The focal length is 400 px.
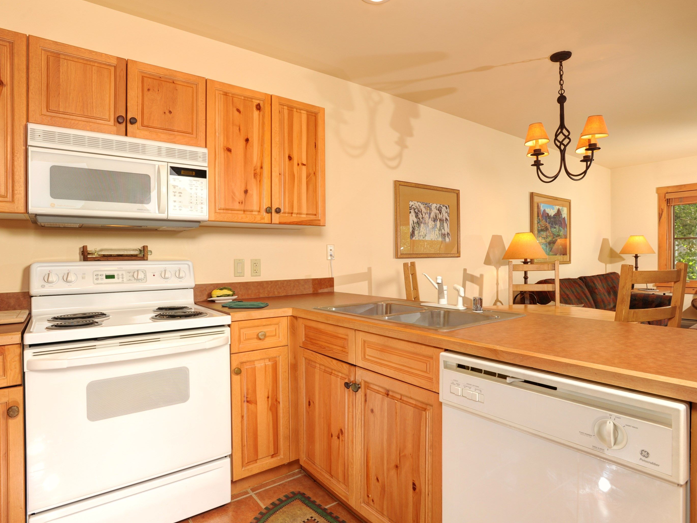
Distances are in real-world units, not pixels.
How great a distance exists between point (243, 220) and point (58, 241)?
925 mm

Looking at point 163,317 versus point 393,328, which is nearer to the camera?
point 393,328

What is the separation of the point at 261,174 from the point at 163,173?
55cm

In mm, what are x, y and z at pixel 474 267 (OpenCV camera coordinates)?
(1299, 58, 4170)

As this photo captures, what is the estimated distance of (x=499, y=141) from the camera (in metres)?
4.44

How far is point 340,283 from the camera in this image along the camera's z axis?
3.10 m

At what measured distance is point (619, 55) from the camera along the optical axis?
2764 millimetres

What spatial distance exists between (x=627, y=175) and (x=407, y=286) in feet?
16.6

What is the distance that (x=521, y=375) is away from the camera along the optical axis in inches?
43.4

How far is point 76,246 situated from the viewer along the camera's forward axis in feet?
6.78

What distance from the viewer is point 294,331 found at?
212 cm

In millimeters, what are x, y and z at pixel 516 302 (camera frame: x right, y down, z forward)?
(1797, 440, 4341)

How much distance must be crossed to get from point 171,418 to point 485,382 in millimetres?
1329

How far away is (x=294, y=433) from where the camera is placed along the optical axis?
2.15 metres

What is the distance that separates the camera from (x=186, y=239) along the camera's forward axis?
7.85 ft

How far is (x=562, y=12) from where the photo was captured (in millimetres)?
2246

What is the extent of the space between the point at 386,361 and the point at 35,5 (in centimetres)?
238

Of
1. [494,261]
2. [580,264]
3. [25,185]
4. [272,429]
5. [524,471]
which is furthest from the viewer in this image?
[580,264]

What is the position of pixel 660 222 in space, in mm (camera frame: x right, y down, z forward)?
(4441, -552, 5808)

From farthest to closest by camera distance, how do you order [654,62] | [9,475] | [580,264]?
[580,264] → [654,62] → [9,475]

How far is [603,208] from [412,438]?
6.17m

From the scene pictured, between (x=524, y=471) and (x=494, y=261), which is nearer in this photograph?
(x=524, y=471)

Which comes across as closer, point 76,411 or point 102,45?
point 76,411
